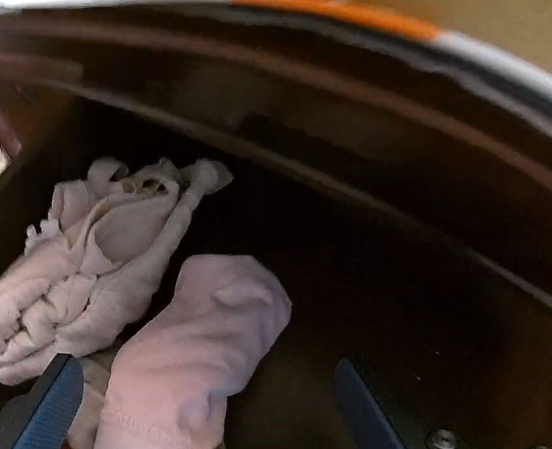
[INFO] viewer distance to the point at <512, 246> (centimeters): 9
[INFO] lens-to-point at <207, 191> distance (centimeters): 21
[INFO] straight-line distance the point at <241, 111> to the point at <207, 191> (centimeters): 11
[INFO] larger camera distance the point at <16, 305> or the point at <241, 111>: point at <16, 305>
[INFO] the point at <192, 59> depth value (centimeters): 10
